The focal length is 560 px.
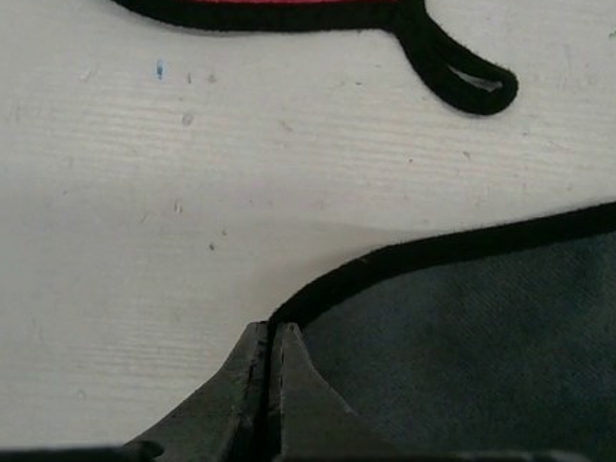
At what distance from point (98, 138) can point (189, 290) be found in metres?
0.062

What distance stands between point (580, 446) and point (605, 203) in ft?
0.289

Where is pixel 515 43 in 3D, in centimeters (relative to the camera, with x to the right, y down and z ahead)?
(7.1, -6.4, 19.3)

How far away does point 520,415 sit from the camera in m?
0.199

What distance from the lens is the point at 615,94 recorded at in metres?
0.194

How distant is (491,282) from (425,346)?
32 mm

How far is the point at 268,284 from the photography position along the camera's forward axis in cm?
19.9

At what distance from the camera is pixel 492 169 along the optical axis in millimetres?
196

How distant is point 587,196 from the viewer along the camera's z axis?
19.7 centimetres

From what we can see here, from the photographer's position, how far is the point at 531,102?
19.4 centimetres

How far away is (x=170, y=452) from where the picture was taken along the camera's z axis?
0.069m

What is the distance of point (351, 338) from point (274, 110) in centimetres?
8.4

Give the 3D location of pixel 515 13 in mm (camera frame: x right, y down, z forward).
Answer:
(71, -74, 192)

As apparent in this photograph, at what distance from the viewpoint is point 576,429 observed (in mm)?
199

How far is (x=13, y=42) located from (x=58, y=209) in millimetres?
59

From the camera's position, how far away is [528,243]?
196 millimetres

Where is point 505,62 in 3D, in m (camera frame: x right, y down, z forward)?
(0.068, -0.058, 0.193)

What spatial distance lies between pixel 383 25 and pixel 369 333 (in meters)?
0.106
